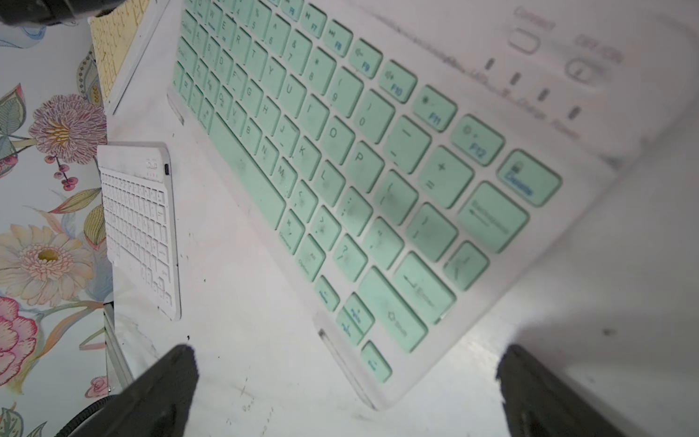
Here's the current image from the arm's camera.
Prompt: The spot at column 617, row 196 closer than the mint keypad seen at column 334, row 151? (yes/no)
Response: yes

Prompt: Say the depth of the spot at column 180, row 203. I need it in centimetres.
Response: 25.8

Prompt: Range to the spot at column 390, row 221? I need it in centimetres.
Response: 12.0

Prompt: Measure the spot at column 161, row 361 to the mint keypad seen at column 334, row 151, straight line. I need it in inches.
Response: 3.5

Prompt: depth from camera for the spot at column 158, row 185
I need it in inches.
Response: 10.8

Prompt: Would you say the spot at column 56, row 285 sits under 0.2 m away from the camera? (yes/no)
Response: no

